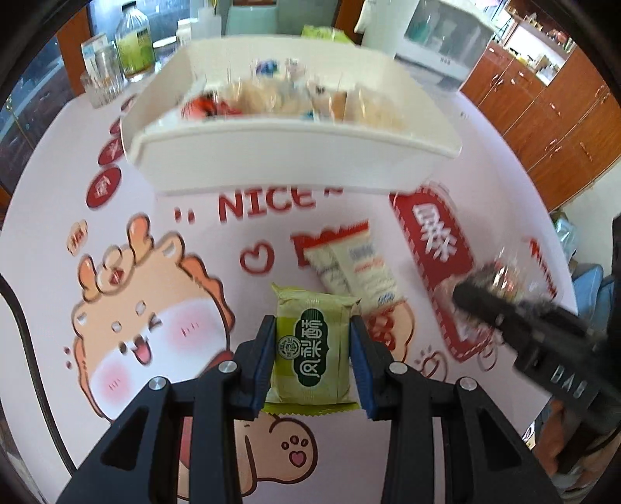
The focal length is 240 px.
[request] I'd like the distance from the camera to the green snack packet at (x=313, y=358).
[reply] 108 mm
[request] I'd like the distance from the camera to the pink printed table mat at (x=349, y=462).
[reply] 147 mm
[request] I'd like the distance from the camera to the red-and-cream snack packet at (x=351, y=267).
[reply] 190 mm
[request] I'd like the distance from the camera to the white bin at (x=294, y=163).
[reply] 188 mm
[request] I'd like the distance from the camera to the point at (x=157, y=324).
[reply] 161 mm
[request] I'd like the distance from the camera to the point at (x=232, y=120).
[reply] 135 mm
